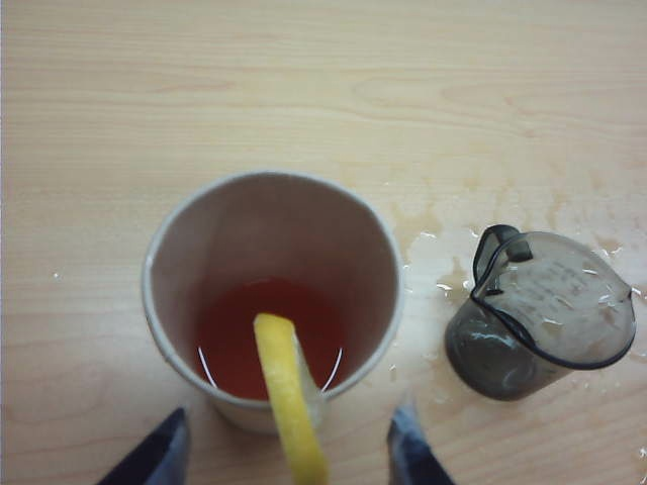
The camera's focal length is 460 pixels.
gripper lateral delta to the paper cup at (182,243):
0.037 meters left
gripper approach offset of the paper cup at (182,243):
0.058 meters
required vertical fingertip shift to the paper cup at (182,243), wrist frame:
0.011 meters up
